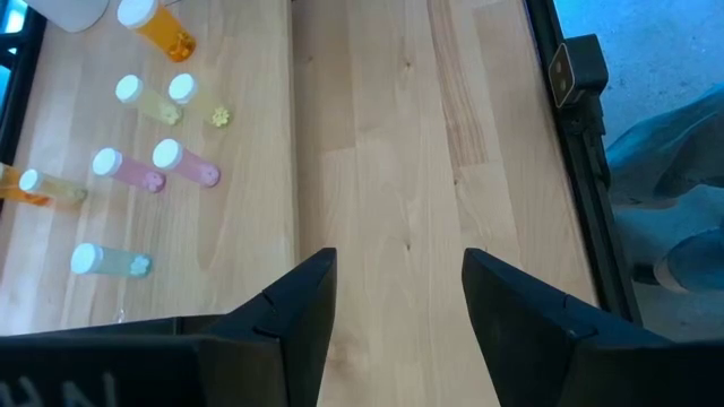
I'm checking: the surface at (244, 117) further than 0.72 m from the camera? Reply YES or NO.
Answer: NO
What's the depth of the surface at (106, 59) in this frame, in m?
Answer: 0.542 m
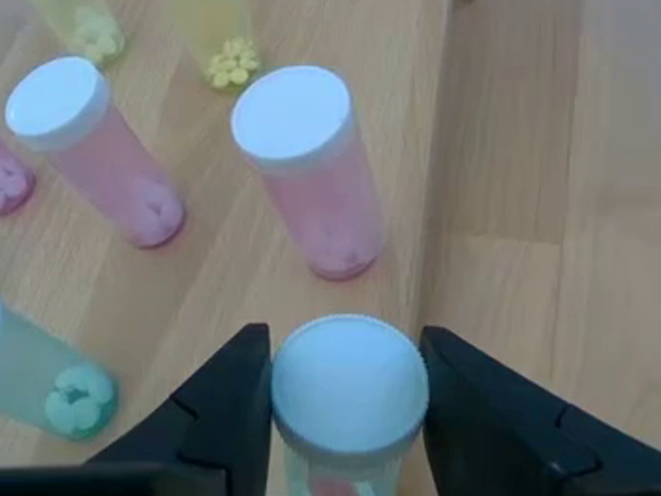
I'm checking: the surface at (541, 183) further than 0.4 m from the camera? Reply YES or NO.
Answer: NO
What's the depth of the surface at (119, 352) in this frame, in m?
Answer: 0.182 m
